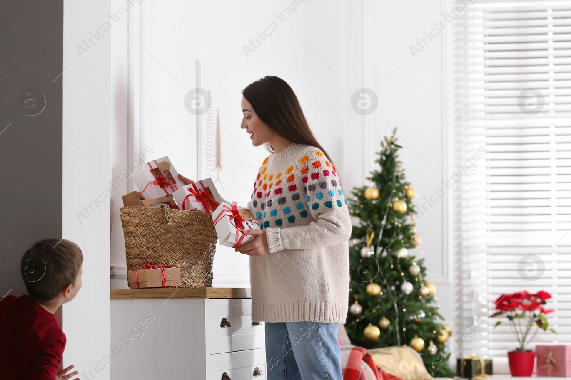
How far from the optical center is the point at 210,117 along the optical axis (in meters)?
3.42

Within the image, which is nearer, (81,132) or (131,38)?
(81,132)

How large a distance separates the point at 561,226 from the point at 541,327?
2.97ft

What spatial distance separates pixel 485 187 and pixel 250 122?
11.0 feet

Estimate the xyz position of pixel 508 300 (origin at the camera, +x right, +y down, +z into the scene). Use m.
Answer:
(1.71, 0.85, 4.59)

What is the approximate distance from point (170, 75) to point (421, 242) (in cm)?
286

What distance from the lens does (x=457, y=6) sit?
17.0 feet

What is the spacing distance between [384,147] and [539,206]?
1481 millimetres

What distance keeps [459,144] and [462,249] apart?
902 mm

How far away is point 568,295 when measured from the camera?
486 cm

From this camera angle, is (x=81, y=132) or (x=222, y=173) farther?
(x=222, y=173)

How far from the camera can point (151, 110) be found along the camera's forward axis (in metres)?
2.87

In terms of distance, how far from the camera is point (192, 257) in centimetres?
231

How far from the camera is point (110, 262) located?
99.7 inches

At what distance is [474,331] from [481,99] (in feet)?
6.40

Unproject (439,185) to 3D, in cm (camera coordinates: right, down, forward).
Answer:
(131, -4, 509)

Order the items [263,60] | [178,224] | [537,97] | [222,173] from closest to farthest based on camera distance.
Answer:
[178,224]
[222,173]
[263,60]
[537,97]

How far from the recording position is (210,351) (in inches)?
83.2

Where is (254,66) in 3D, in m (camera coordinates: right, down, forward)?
(-0.21, -0.85, 4.09)

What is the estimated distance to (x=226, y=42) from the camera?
146 inches

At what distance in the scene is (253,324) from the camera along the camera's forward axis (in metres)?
2.51

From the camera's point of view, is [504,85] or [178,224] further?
[504,85]

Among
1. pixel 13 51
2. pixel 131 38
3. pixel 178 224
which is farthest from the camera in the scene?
pixel 131 38
